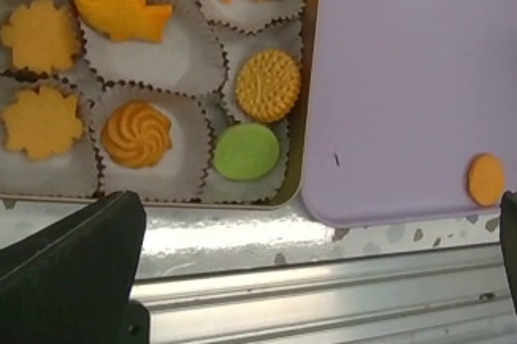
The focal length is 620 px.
Q1. If the swirl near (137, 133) started tipping sideways toward the orange cookie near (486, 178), which side of the swirl, right or left as the camera sees it, would need a brace?
A1. Right.

Q2. Suppose the purple tray near (428, 32) gets flicked horizontally so it leaves the picture as soon as possible. Does it go left or right?
A2. Right.

Q3. If an object at the centre and the purple tray near (428, 32) were listed from left to right, would the purple tray near (428, 32) be listed before or after the centre object?
A3. After.

Q4. Numbering the items starting from the image's right edge, which gets number 1, the orange cookie or the swirl?
A4. The orange cookie.

